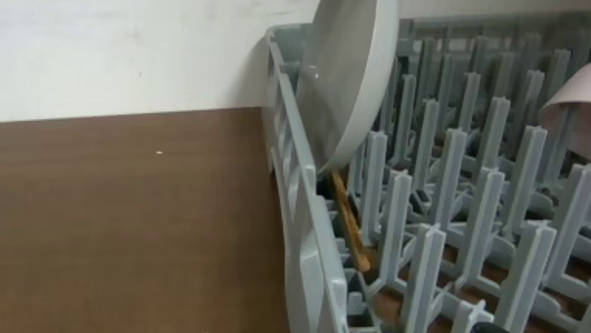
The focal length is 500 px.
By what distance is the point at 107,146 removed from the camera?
0.540 metres

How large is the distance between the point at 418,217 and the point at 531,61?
0.294 metres

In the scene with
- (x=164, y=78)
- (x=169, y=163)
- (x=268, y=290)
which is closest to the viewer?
(x=268, y=290)

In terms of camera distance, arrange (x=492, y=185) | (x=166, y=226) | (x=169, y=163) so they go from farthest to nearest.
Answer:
(x=169, y=163)
(x=166, y=226)
(x=492, y=185)

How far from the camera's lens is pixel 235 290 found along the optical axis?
35.5cm

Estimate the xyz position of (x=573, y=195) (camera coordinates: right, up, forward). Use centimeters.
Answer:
(16.5, -1.8, 33.3)

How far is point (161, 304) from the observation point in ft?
1.113

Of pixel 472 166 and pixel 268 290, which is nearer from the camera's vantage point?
pixel 268 290

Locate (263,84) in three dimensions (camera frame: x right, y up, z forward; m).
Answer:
(-0.042, 0.104, 0.635)

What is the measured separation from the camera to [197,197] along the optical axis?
1.505 ft

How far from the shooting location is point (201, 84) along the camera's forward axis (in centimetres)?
62.0

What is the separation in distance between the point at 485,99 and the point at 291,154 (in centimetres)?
34.1

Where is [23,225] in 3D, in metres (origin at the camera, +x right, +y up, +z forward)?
(-0.237, -0.052, 0.408)

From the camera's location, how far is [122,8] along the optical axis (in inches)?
21.98

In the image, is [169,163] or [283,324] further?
[169,163]

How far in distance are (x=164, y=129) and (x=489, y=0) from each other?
42.1 cm

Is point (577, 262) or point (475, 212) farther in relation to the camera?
point (577, 262)

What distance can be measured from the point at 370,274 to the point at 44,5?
46.4 cm

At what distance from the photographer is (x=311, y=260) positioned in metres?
0.268

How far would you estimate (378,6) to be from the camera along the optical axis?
1.127ft

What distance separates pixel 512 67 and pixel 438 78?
0.256 feet

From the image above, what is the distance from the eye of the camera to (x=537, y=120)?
492 millimetres

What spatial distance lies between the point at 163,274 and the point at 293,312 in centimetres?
11.3
